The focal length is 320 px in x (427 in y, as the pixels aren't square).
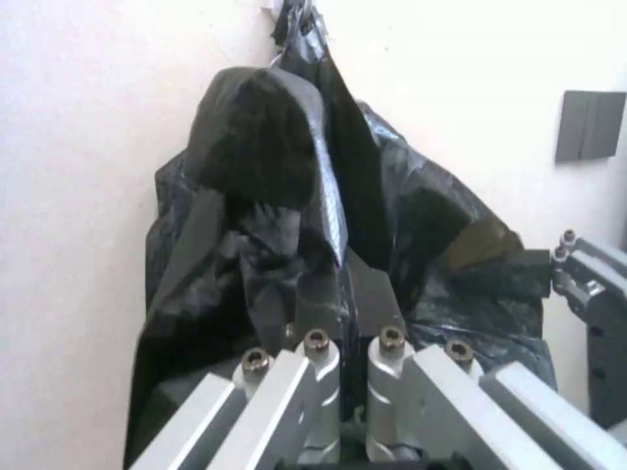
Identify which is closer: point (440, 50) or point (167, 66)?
point (167, 66)

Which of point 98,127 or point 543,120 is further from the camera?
point 543,120

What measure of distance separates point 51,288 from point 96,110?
0.122 metres

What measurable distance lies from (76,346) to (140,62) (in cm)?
20.1

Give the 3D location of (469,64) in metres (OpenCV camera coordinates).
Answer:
(0.209, -0.173, 0.420)

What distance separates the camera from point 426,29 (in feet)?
1.266

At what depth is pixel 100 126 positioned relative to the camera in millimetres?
275

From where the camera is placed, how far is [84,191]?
0.275m

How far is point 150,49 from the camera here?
0.281m

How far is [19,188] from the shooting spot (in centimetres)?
25.7

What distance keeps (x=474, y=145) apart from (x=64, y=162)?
0.478 m

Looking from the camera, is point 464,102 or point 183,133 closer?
point 183,133

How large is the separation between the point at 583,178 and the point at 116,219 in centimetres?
71.4

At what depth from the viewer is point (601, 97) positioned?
1.751 feet

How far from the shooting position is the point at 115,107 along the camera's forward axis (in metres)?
0.277

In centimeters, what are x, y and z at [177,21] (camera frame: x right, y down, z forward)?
(-12.3, -14.8, 28.7)

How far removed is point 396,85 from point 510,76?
7.64 inches

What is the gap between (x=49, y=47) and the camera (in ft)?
0.830

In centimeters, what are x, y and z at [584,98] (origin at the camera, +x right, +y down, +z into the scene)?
(44.8, -17.4, 51.8)

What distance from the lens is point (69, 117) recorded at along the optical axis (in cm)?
26.6
